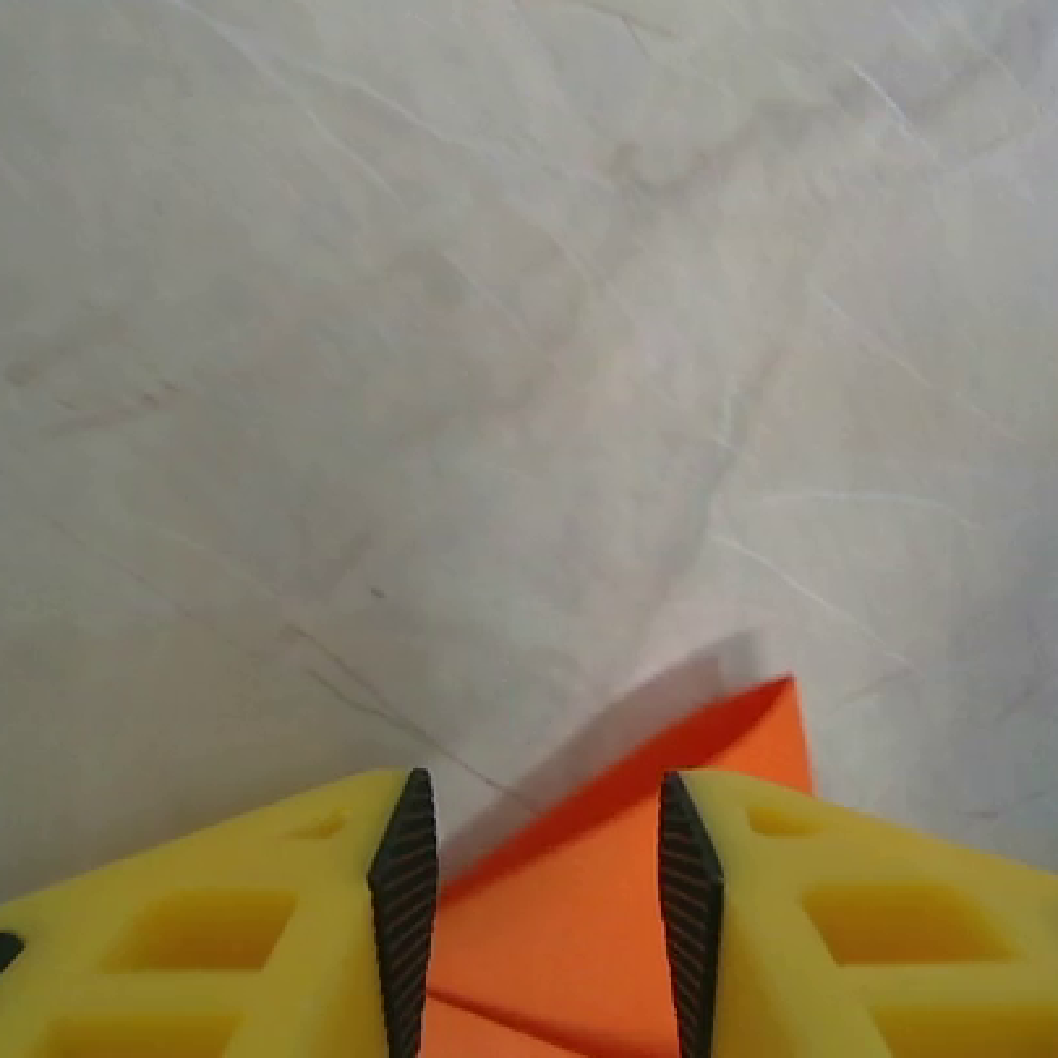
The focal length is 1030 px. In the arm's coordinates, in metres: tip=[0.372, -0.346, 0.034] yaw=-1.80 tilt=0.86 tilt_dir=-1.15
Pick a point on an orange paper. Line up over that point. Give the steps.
Orange paper: pixel (547, 933)
Spot straight below the gripper: (458, 790)
Error right in the picture ≈ 0.013 m
Error up in the picture ≈ -0.019 m
Picture right, in the arm's axes = (cos(yaw), sin(yaw)) = (cos(-1.80), sin(-1.80)) = (-0.227, -0.974)
Picture up, in the arm's axes = (-sin(yaw), cos(yaw)) = (0.974, -0.227)
Move = error right · picture right + error up · picture up = 0.013 · (-0.227, -0.974) + (-0.019) · (0.974, -0.227) = (-0.021, -0.008) m
Goal = tip + move = (0.372, -0.346) + (-0.021, -0.008) = (0.351, -0.354) m
Distance to move = √((-0.021)² + (-0.008)²) = 0.022 m
Already lined up (within 0.02 m)? 0.022 ≥ 0.02, so no
